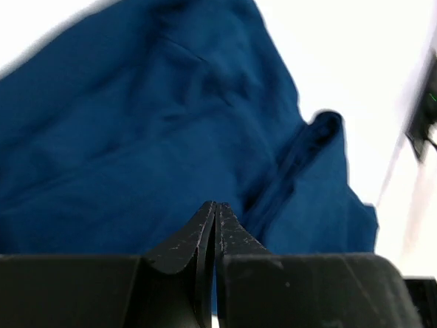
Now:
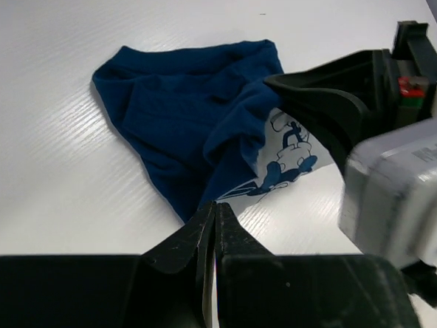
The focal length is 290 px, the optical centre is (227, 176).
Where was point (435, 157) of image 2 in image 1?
out of view
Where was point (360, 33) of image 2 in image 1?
out of view
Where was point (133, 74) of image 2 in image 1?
out of view
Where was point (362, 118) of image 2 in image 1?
moved
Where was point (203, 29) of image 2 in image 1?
out of view
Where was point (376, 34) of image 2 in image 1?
out of view
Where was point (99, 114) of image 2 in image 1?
out of view
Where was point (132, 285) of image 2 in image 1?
on the gripper
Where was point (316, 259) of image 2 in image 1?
on the gripper
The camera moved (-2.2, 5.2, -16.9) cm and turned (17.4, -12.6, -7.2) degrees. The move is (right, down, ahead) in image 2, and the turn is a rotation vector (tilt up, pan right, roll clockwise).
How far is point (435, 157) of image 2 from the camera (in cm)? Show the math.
In image 1: out of view, so can't triangulate
Depth ≈ 9.2 cm
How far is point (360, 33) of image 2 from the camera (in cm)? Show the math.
In image 1: out of view, so can't triangulate
Depth ≈ 50.4 cm
